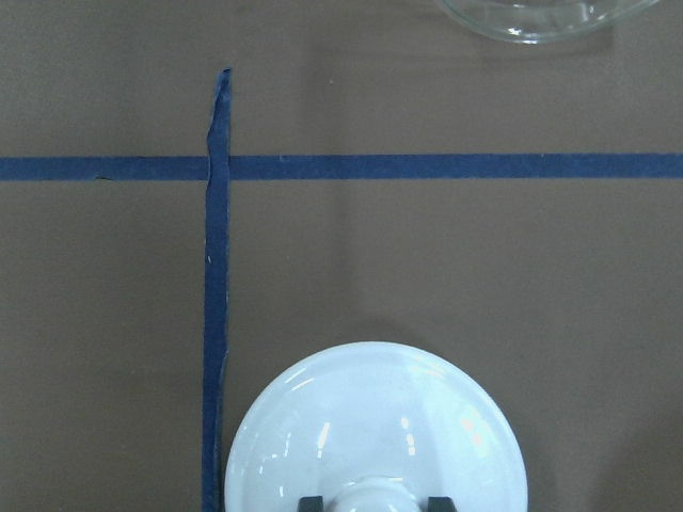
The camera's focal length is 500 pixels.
> Say the depth of point (x=560, y=100). Measure in cm. Digits only.
19.1
> How far does point (x=5, y=170) lie from the point of view of this shot (cm)? Digits only.
20.0
> Please tell me the depth of point (x=36, y=380) as seen from the camera. Measure in cm. Digits only.
19.7
> distance from camera to point (x=491, y=60) (cm)? Digits only.
19.3
> What depth does the camera see point (x=629, y=214) at (cm)? Digits only.
18.9
> How far apart, point to point, are point (x=5, y=170) and point (x=36, y=380) (cm)? Digits only.
8.6
> what is distance of point (x=288, y=442) to the camera
Measure in cm. Digits only.
18.2
